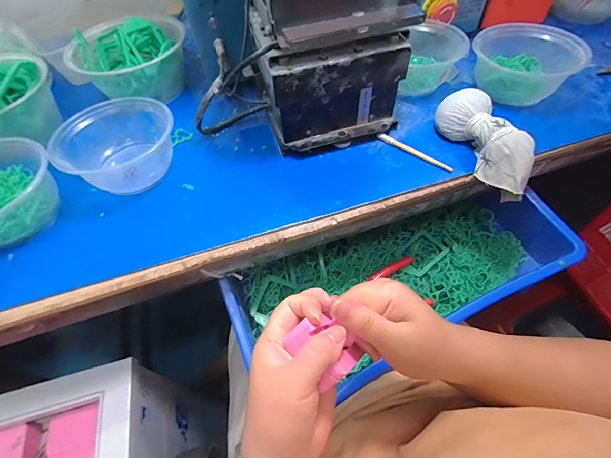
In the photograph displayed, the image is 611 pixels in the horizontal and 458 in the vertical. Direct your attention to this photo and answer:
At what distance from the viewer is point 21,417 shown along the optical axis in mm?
410

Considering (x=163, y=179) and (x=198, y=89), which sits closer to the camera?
(x=163, y=179)

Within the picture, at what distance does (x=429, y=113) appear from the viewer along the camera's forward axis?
44.4 centimetres

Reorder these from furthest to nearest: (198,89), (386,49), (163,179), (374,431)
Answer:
(198,89), (163,179), (386,49), (374,431)

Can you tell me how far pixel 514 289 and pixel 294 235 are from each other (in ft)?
0.879

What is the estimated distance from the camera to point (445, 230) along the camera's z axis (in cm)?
48.2

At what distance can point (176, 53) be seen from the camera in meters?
0.459

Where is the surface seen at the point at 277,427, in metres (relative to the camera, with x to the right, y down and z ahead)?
(-0.017, 0.120, 0.194)

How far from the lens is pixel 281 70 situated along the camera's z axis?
1.080ft

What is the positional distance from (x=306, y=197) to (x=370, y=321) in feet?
0.609

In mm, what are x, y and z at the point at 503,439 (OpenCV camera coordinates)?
(117, 125, 189)

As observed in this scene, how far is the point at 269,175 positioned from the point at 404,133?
7.40 inches

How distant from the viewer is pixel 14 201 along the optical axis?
34.2cm

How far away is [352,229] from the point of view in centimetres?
38.4

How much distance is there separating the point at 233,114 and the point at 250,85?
7.2 cm

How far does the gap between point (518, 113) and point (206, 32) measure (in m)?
0.433

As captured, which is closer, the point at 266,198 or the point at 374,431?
the point at 374,431

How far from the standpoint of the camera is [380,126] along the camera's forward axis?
413mm

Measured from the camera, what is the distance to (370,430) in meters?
0.278

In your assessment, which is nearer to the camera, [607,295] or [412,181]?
[412,181]

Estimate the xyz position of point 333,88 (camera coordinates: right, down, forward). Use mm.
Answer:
(32, -158, 359)

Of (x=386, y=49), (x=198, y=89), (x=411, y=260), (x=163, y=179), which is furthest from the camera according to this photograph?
(x=198, y=89)

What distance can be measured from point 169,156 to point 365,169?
24.8 cm
